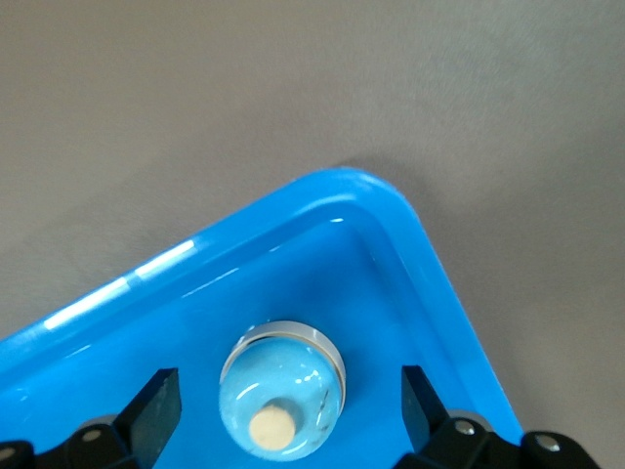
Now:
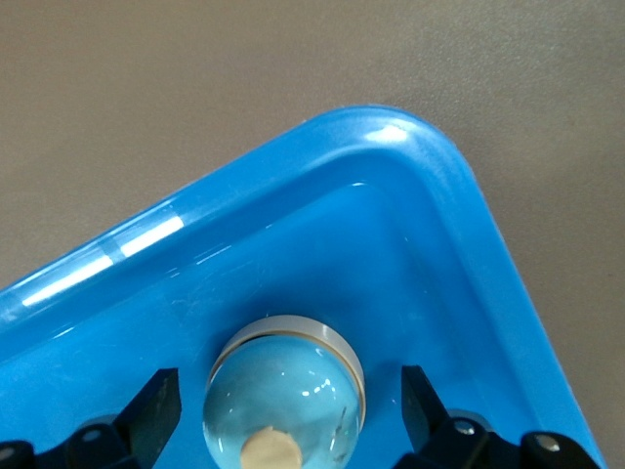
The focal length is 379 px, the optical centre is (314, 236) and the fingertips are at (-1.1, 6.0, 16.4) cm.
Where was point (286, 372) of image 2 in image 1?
[284, 365]
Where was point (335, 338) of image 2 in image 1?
[321, 338]
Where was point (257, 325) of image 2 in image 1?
[260, 329]
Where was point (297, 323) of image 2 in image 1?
[292, 327]
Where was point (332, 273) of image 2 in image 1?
[317, 286]
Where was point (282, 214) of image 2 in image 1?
[276, 244]
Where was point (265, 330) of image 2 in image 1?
[267, 333]
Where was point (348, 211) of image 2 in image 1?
[328, 240]
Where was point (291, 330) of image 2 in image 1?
[287, 333]
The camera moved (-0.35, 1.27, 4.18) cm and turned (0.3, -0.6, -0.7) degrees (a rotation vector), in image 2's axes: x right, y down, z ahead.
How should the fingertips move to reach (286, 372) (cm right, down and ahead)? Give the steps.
Match in image 1: (284, 365)
Lens distortion: small
Corrected for the turn = (284, 365) rotated by (-0.3, 0.6, 0.7) degrees = (286, 367)
Disparity in y = 367 - 372 = -5 px, too small to triangulate
Depth: about 12.8 cm
Right of the camera = (x - centre x) * depth / focal length = (286 - 314) * 12.8 / 379 = -0.9 cm
Down from the camera = (y - centre y) * depth / focal length = (372 - 236) * 12.8 / 379 = 4.6 cm
From the fingertips = (right, down, depth) - fingertips = (-0.9, 4.6, 12.8) - (-1.1, 6.0, 16.4) = (0.2, -1.4, -3.6) cm
Between the fingers? maybe
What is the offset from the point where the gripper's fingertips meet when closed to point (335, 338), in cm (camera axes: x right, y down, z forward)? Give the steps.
Match in image 1: (321, 338)
Lens distortion: small
Corrected for the turn = (321, 338) rotated by (-0.3, 0.6, 0.7) degrees = (324, 340)
Disparity in x = 324 - 335 = -11 px
Pixels from centre = 324 - 314 = 10 px
Depth = (focal length * move right - pixels from centre * move ahead) / disparity = (379 * (-0.35) - 10 * 4.18) / (-11) = (-132.65 - 41.8) / (-11) = -174.45 / (-11) = 15.9 cm
Right of the camera = (x - centre x) * depth / focal length = (335 - 314) * 15.9 / 379 = 0.9 cm
Down from the camera = (y - centre y) * depth / focal length = (338 - 236) * 15.9 / 379 = 4.3 cm
From the fingertips = (right, down, depth) - fingertips = (0.9, 4.3, 15.9) - (-1.1, 6.0, 16.4) = (2.0, -1.7, -0.5) cm
Between the fingers? maybe
